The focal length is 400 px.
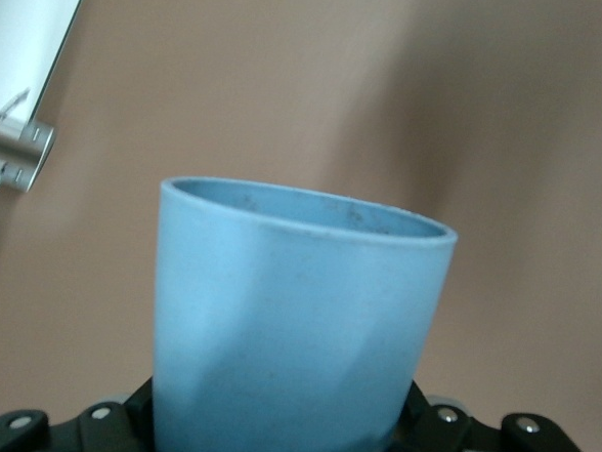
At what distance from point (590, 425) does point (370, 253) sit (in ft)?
1.803

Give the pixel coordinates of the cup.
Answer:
(295,328)

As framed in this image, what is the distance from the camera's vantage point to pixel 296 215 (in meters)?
0.152

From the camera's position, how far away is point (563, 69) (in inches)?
19.15

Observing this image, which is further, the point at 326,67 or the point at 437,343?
the point at 326,67

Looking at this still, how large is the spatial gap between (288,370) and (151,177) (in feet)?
1.553

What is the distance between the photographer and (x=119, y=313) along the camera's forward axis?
1.657 ft

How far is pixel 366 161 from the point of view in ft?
1.630

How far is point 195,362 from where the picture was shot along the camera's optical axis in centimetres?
9.5

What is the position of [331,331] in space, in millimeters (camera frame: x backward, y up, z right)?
(-88, -24, 7)

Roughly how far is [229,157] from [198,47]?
152 mm

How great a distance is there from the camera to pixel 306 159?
1.647 feet

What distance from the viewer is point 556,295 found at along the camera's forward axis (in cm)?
47.0

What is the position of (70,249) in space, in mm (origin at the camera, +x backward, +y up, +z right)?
(-514, -30, -298)

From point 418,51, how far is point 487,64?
88 mm

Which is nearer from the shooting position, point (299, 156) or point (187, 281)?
point (187, 281)

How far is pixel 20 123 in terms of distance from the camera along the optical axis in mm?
506

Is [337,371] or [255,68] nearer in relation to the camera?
[337,371]
